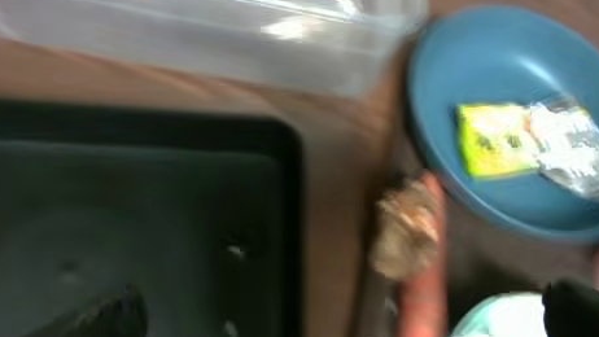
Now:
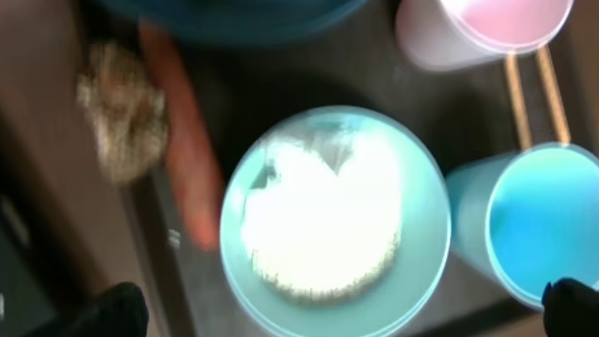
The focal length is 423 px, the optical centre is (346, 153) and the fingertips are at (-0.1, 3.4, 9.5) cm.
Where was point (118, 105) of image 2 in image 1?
[408, 224]
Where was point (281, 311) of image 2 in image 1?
out of view
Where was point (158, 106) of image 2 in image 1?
[433, 236]
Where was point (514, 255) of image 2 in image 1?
out of view
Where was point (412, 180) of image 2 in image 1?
out of view
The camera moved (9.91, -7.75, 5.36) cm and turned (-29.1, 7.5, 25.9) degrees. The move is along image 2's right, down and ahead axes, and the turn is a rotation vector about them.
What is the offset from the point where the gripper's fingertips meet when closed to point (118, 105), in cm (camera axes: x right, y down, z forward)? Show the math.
Same point in image 1: (408, 224)
Lens distortion: small
Corrected for the turn = (408, 224) rotated by (29.1, -7.5, -25.9) degrees = (330, -14)
Shift in x = 330 - 118 = 212 px
Pixels from centre = 330 - 346 = -16 px
Depth = (focal length · move right - pixels from centre · move ahead) / shift = (423 · 9.91 - (-16) · 5.36) / 212 = (4191.93 - (-85.76)) / 212 = 4277.69 / 212 = 20.2 cm
Right of the camera = (x - centre x) · depth / focal length = (118 - 346) · 20.2 / 423 = -10.9 cm
Down from the camera = (y - centre y) · depth / focal length = (105 - 153) · 20.2 / 423 = -2.3 cm
From the fingertips = (right, down, depth) - fingertips = (-10.9, -2.3, 20.2) - (-0.1, 3.4, 9.5) = (-10.8, -5.7, 10.7) cm
Between the fingers? no
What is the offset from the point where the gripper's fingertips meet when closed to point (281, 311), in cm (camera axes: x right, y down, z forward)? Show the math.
Same point in image 1: out of view, so can't triangulate
Depth ≈ 22.4 cm
Right of the camera = (x - centre x) · depth / focal length = (281 - 346) · 22.4 / 423 = -3.4 cm
Down from the camera = (y - centre y) · depth / focal length = (311 - 153) · 22.4 / 423 = 8.4 cm
From the fingertips = (right, down, depth) - fingertips = (-3.4, 8.4, 22.4) - (-0.1, 3.4, 9.5) = (-3.3, 5.0, 12.9) cm
Between the fingers? no
